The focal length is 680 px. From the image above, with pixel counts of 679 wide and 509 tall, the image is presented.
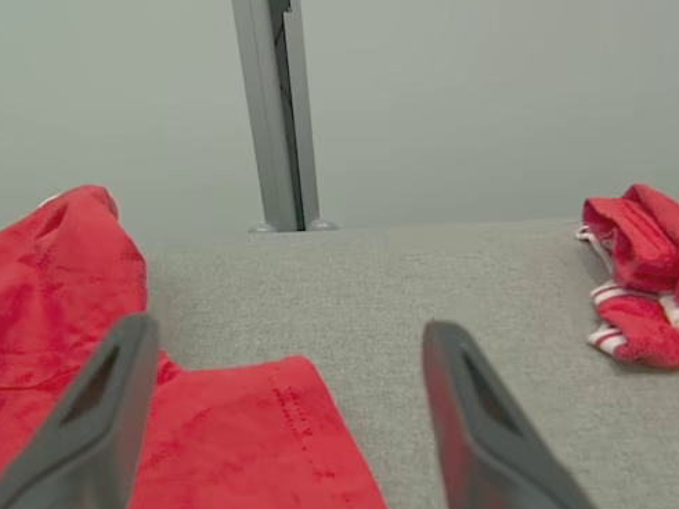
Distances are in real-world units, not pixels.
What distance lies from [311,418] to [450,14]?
534mm

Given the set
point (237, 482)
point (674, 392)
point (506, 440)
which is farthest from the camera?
point (674, 392)

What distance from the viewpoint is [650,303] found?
32.0 cm

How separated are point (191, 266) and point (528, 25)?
434 millimetres

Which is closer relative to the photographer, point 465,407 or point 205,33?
point 465,407

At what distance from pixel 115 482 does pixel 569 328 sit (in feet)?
0.923

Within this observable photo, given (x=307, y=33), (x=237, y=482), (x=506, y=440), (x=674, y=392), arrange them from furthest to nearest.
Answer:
(x=307, y=33) > (x=674, y=392) > (x=237, y=482) > (x=506, y=440)

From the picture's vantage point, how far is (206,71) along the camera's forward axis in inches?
28.00

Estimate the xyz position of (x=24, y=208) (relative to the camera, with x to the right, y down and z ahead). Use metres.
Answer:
(-0.375, -0.057, 0.792)

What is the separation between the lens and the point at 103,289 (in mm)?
290

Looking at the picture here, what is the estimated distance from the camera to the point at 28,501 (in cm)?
6.9

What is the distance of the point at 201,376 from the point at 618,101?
583mm

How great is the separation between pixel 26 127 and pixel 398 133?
1.356 feet

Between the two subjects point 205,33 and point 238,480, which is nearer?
point 238,480

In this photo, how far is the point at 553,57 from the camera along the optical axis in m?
0.687

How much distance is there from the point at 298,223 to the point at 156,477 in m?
0.573

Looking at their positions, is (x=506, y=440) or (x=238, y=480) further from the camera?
(x=238, y=480)

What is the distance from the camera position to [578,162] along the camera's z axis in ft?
2.390

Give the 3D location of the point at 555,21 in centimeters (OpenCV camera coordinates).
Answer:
(20.4, -22.2, 67.3)

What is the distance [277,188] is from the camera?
30.16 inches

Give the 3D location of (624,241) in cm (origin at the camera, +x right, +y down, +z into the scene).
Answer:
(13.7, -0.7, 33.7)

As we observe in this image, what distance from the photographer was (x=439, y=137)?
2.392 feet

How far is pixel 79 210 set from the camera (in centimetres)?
31.6
